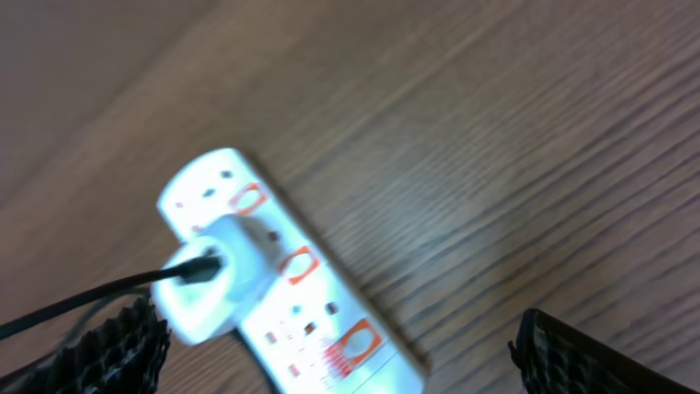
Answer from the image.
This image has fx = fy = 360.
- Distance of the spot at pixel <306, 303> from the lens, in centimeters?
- 20.1 cm.
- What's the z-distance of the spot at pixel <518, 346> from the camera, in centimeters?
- 9.7 cm.
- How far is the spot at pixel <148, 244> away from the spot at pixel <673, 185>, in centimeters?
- 33.4 cm.
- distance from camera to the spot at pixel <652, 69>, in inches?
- 7.3 in.
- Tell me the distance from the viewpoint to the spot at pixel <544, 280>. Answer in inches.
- 7.4 in.
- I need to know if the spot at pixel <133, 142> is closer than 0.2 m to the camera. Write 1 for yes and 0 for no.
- 0
